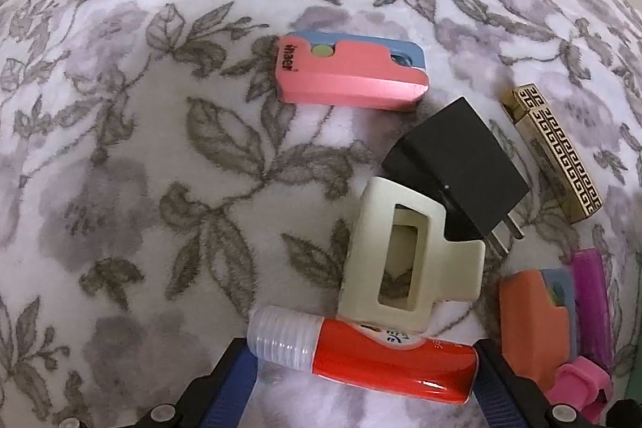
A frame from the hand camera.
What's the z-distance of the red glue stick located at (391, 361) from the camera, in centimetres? 10.4 centimetres
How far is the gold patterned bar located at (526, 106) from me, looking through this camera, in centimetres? 16.0 centimetres
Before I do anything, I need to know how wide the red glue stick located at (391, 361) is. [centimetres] 2.0 centimetres
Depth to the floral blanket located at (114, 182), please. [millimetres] 134 millimetres
